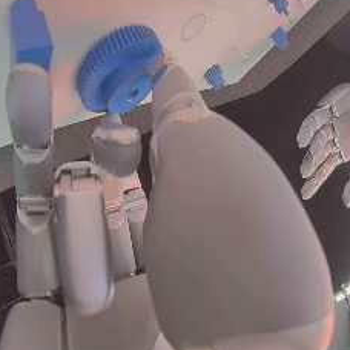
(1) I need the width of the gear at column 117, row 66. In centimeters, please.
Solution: 5.6
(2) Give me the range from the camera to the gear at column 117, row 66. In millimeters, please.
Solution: 113
